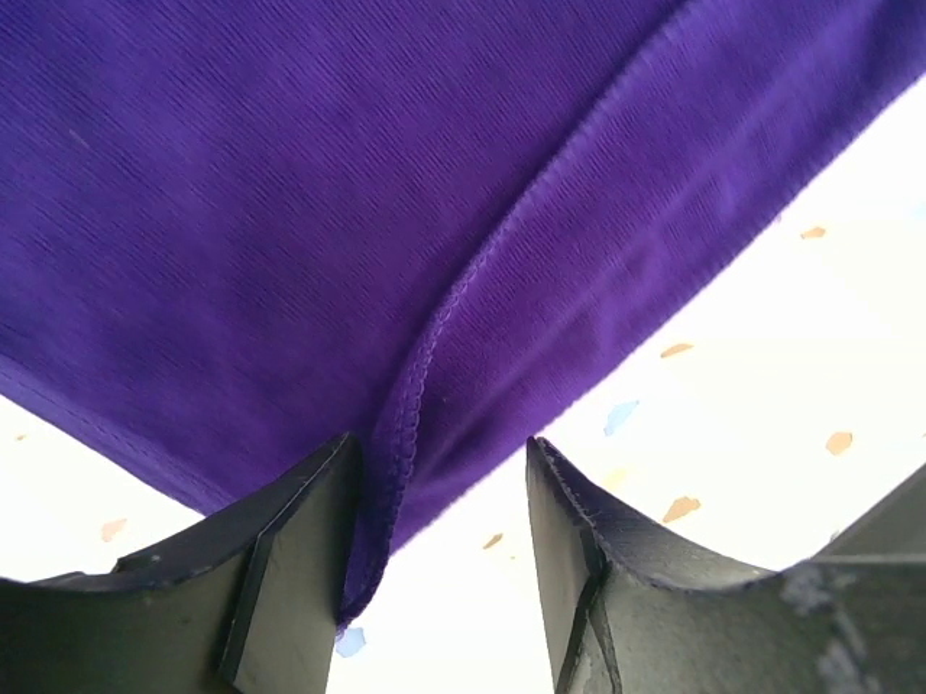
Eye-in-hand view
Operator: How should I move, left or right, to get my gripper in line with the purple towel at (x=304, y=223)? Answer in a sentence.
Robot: For alignment with the purple towel at (x=304, y=223), the direction of travel is left.
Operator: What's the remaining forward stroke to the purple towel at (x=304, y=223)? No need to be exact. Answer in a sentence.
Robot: Depth-wise, along the approach, the purple towel at (x=304, y=223) lies in front of the fingers by 3cm.
